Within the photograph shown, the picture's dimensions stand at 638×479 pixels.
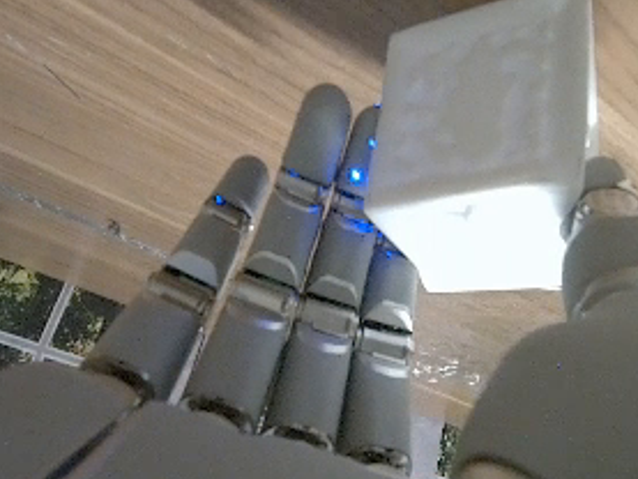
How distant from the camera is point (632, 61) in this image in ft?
0.528

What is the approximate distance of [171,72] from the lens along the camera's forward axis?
0.796 ft

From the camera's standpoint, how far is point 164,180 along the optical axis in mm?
338

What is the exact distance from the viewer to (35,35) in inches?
9.89

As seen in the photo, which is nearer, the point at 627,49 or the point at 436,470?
the point at 627,49

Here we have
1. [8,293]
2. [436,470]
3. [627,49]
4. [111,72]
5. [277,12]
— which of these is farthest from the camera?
[436,470]

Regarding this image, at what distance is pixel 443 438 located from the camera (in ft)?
2.694

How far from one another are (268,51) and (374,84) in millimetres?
42

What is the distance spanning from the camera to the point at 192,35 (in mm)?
218

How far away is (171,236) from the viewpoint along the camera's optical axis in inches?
16.45

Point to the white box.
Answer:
[487,132]

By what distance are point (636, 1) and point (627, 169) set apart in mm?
74

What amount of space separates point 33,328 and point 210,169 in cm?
46.0

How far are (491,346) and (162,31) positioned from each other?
0.336 meters

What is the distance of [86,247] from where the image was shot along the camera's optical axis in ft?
1.677

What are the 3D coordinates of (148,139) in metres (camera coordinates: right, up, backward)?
(-0.090, 0.047, -0.299)

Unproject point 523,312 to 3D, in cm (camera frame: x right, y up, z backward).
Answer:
(14.6, -4.8, -34.5)

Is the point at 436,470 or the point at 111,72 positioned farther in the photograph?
the point at 436,470
